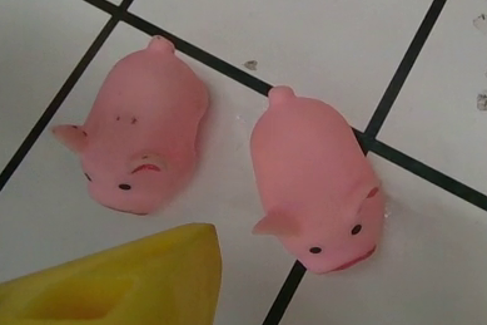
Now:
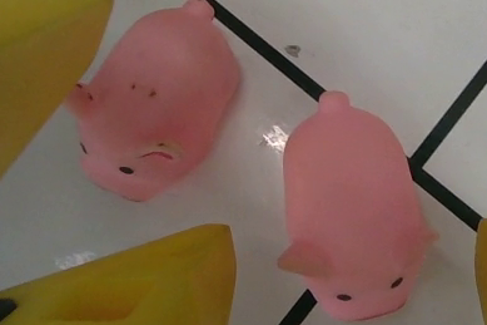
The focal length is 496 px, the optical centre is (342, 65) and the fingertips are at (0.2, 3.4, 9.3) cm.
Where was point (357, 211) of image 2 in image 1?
[313, 177]
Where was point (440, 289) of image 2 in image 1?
[408, 235]
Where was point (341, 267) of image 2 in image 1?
[307, 225]
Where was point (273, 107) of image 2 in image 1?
[243, 114]
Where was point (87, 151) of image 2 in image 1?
[91, 178]
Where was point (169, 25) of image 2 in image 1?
[139, 64]
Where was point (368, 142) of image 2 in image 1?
[313, 121]
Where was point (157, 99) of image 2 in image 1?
[138, 124]
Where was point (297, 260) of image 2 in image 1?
[270, 225]
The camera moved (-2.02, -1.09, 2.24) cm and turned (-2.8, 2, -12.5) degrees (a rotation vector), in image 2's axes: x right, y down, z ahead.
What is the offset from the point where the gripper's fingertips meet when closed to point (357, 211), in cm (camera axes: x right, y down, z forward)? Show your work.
Match in image 1: (313, 177)
Lens distortion: small
With the camera's turn undone = (313, 177) rotated by (2.8, -2, 12.5) degrees = (275, 142)
Disparity in x = 275 - 357 = -82 px
Pixels from centre = 275 - 342 = -67 px
Depth = (focal length * move right - pixels from centre * move ahead) / disparity = (496 * (-2.02) - (-67) * 2.24) / (-82) = (-1001.92 - (-150.08)) / (-82) = -851.84 / (-82) = 10.4 cm
Right of the camera = (x - centre x) * depth / focal length = (357 - 342) * 10.4 / 496 = 0.3 cm
Down from the camera = (y - centre y) * depth / focal length = (211 - 65) * 10.4 / 496 = 3.1 cm
From the fingertips = (right, down, depth) - fingertips = (0.3, 3.1, 10.4) - (0.2, 3.4, 9.3) = (0.1, -0.3, 1.1) cm
Would closing now pinch that exact spot? maybe
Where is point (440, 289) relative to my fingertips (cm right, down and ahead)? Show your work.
Match in image 1: (408, 235)
Lens distortion: small
With the camera's turn undone = (408, 235) rotated by (2.8, -2, 12.5) degrees = (355, 216)
Disparity in x = 355 - 440 = -85 px
Pixels from centre = 355 - 342 = 13 px
Depth = (focal length * move right - pixels from centre * move ahead) / disparity = (496 * (-2.02) - 13 * 2.24) / (-85) = (-1001.92 - 29.12) / (-85) = -1031.04 / (-85) = 12.1 cm
Right of the camera = (x - centre x) * depth / focal length = (440 - 342) * 12.1 / 496 = 2.4 cm
Down from the camera = (y - centre y) * depth / focal length = (289 - 65) * 12.1 / 496 = 5.5 cm
From the fingertips = (right, down, depth) - fingertips = (2.4, 5.5, 12.1) - (0.2, 3.4, 9.3) = (2.2, 2.1, 2.8) cm
Would closing now pinch that exact spot? no
